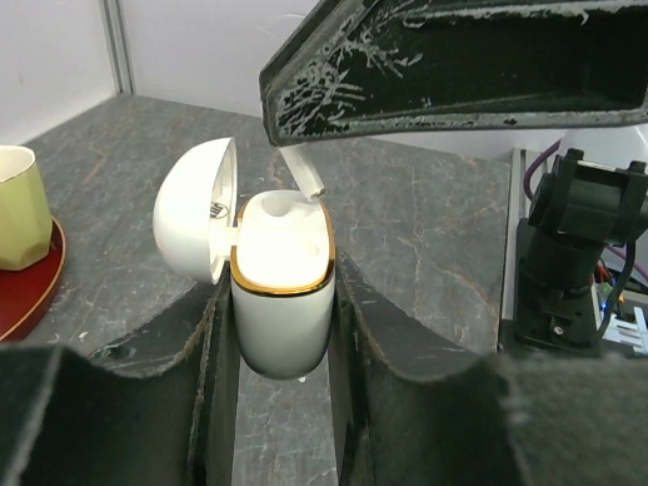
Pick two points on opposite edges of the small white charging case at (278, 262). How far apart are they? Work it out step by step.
Actual size ≈ 5.1 cm
Opposite edges: (189, 150), (330, 327)
Size in pixels = √((330 − 189)² + (327 − 150)²) = 226 px
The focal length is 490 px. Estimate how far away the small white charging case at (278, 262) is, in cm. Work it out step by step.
Distance = focal length × actual size / size in pixels = 490 × 5.1 / 226 = 11.1 cm
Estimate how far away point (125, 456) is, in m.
0.05
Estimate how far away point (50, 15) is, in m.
0.79
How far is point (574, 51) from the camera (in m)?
0.11
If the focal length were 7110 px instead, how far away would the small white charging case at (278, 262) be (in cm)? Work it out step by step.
Distance = focal length × actual size / size in pixels = 7110 × 5.1 / 226 = 160.4 cm
